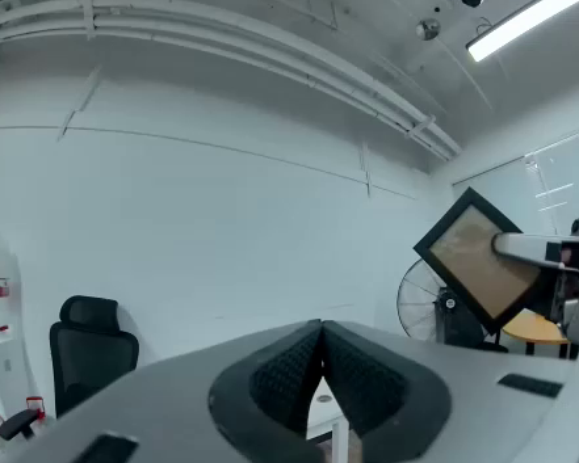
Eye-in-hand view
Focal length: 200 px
Depth reading at point x=208, y=192 in feet? Just the number.
Answer:
3.9
How far from the camera would you say point x=364, y=147 is in feet? Just the number.
Answer:
6.1
i need the depth for point x=233, y=287
I need it in feet. Just the number.
Answer:
3.7
Could you estimate how much farther point x=369, y=127 is from the camera than point x=386, y=59 in feet? Just the number.
Answer:
2.1
i need the depth for point x=294, y=142
I need it in feet. Just the number.
Answer:
5.1
Where along the depth axis is point x=194, y=68, counting from the camera in feet? Just the number.
Answer:
4.3
